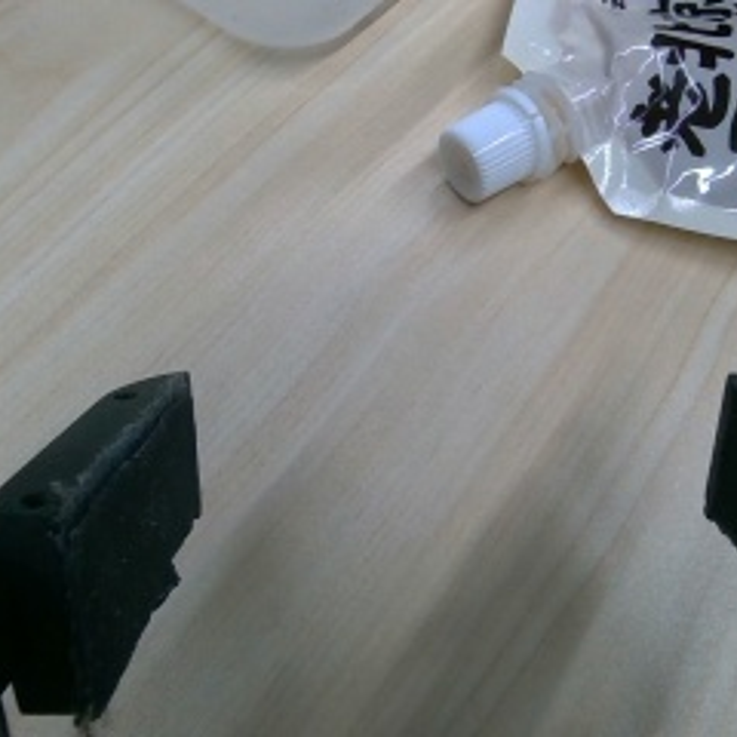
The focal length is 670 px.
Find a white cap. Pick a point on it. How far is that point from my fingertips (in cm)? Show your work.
Where the fingertips would meet: at (453, 413), depth ≈ 11.4 cm
White cap: at (499, 145), depth ≈ 14.1 cm
Ahead = object depth - fingertip depth = 14.1 - 11.4 = 2.7 cm
Right of the fingertips ≈ 1.2 cm
Down from the fingertips ≈ -5.5 cm
Distance = sqrt(ahead^2 + right^2 + down^2) = sqrt(2.7^2 + 1.2^2 + (-5.5)^2) = 6.2 cm
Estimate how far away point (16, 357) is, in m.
0.130
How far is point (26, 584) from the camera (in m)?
0.062
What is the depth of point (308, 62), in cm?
16.6
